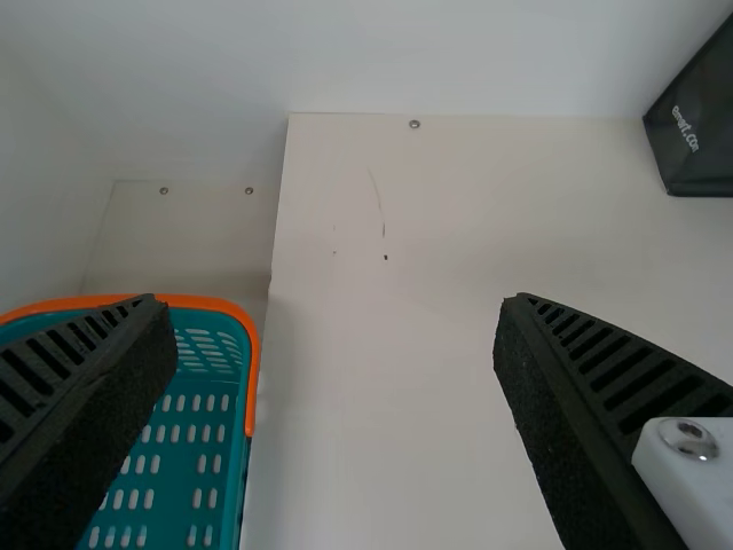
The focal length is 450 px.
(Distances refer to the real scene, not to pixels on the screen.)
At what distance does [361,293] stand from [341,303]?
2.3cm

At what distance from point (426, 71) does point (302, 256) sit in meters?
0.272

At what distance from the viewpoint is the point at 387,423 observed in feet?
1.395

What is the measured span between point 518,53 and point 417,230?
0.242 meters

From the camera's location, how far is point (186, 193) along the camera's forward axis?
718 mm

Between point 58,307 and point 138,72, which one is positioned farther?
point 138,72

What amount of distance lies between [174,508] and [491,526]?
325 mm

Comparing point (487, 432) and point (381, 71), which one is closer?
point (487, 432)

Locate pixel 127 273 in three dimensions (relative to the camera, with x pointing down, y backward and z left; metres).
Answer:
(0.008, -0.652, 0.350)

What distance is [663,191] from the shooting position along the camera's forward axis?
0.552 meters

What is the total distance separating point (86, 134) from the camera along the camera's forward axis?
63.8 cm

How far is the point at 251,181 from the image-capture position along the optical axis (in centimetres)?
72.4

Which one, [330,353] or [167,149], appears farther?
[167,149]

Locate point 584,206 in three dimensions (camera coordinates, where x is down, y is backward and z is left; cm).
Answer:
(-7.4, -54.0, -26.5)

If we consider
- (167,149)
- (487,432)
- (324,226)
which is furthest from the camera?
(167,149)

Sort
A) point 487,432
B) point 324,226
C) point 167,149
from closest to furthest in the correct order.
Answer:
point 487,432, point 324,226, point 167,149

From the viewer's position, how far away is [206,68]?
1.770ft

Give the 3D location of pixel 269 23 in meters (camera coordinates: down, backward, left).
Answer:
(-0.270, -0.490, 0.107)

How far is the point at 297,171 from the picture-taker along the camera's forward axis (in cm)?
56.0

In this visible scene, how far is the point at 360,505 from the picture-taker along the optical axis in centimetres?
39.3

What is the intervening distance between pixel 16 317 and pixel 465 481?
0.441 meters

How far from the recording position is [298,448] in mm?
414

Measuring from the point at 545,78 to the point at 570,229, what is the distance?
194 millimetres
